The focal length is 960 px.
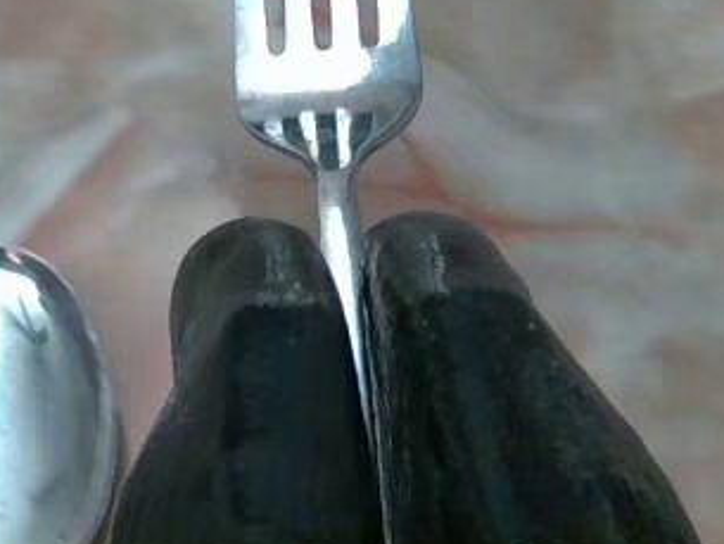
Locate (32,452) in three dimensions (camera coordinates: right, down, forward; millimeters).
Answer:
(-49, 27, 137)

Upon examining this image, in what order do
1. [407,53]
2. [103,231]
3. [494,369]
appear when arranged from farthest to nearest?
[103,231]
[407,53]
[494,369]

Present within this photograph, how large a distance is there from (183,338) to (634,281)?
115mm

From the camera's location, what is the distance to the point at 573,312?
176 millimetres

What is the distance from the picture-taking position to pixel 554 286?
18.0cm

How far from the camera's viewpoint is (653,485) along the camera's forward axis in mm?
67

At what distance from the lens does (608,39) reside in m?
0.22

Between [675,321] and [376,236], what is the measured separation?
96 millimetres

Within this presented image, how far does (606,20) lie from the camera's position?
0.740ft

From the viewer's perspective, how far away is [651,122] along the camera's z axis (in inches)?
8.14

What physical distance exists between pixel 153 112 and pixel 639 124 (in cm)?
10.0

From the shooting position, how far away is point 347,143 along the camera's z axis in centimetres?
12.6

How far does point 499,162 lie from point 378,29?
6.2 cm

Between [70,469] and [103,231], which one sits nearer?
[70,469]

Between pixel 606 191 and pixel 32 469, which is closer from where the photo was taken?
pixel 32 469

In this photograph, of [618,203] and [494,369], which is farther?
[618,203]

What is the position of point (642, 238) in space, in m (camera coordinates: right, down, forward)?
(0.051, -0.006, 0.187)

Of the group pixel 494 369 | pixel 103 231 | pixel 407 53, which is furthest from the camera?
pixel 103 231

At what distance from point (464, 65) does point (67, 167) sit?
8.8 centimetres

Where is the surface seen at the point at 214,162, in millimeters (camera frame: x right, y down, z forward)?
(-30, -22, 192)

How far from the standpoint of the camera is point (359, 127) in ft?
0.41

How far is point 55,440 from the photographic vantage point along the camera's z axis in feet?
0.46

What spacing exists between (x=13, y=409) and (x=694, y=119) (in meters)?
0.15
